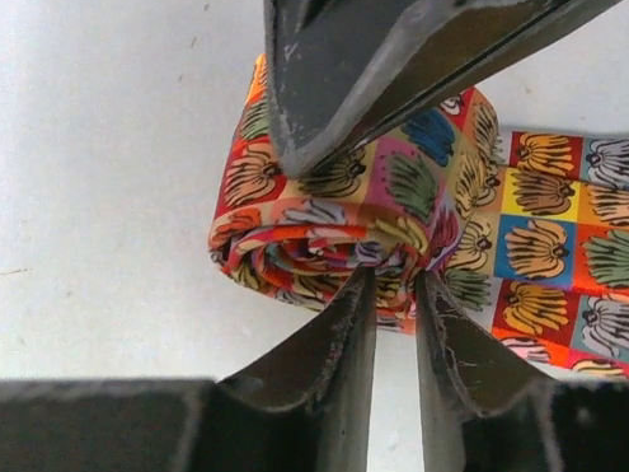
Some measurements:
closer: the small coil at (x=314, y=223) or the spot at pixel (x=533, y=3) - the spot at pixel (x=533, y=3)
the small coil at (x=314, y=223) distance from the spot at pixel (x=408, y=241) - 2.1 cm
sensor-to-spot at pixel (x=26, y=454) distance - 3.5 cm
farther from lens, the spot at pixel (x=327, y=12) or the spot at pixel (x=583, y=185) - the spot at pixel (x=583, y=185)
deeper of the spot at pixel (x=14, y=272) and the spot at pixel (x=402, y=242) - the spot at pixel (x=14, y=272)
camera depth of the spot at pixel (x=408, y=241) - 12.1 cm
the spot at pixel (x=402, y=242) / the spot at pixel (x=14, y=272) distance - 16.8 cm
